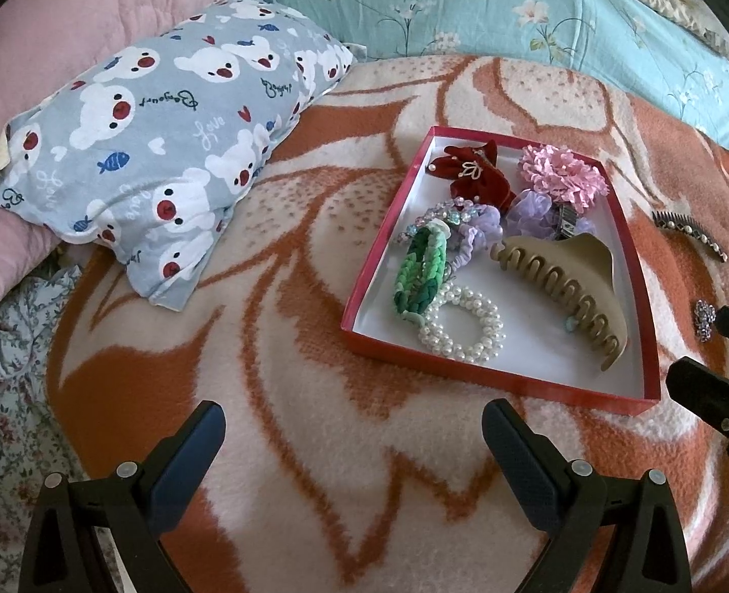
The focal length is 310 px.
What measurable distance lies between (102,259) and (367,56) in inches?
22.29

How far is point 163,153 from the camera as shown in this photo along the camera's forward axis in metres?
0.23

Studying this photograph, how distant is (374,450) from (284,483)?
0.191 ft

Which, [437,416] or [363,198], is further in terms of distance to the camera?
[363,198]

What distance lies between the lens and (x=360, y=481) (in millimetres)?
151

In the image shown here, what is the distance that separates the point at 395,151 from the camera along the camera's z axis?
348mm

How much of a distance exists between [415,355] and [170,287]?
23.4 cm

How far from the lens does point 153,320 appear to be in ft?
0.80

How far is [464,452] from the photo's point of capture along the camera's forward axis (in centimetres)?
14.5

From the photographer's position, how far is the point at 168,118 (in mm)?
220

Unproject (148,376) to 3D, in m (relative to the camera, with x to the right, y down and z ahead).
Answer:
(-0.181, 0.065, 0.212)

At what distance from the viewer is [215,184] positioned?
0.910 feet

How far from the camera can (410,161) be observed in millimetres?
334

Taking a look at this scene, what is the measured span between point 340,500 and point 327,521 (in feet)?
0.05

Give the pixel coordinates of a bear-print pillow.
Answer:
(156, 158)

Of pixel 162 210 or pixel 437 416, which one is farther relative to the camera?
pixel 162 210

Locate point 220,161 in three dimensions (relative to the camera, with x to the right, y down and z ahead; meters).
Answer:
(-0.144, -0.139, 0.275)

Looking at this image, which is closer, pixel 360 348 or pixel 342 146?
pixel 360 348
